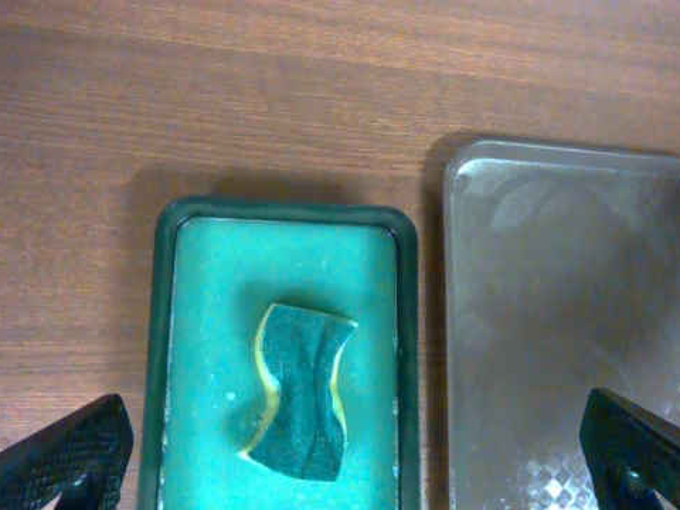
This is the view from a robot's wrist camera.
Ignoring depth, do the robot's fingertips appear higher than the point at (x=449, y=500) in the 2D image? Yes.
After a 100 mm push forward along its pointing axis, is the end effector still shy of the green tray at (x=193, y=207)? Yes.
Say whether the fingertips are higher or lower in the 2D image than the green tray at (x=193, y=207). In the 2D image, the fingertips appear lower than the green tray at (x=193, y=207).
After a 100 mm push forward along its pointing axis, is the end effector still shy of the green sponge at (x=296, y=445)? Yes.
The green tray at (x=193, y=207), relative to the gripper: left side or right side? Left!
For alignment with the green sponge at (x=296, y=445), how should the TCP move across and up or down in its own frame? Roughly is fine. The gripper should go 4 cm to the left and 19 cm down.
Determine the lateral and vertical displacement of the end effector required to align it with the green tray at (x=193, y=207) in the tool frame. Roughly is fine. The sideways and vertical offset from the gripper's axis to the green tray at (x=193, y=207) is 12 cm to the left and 5 cm down.
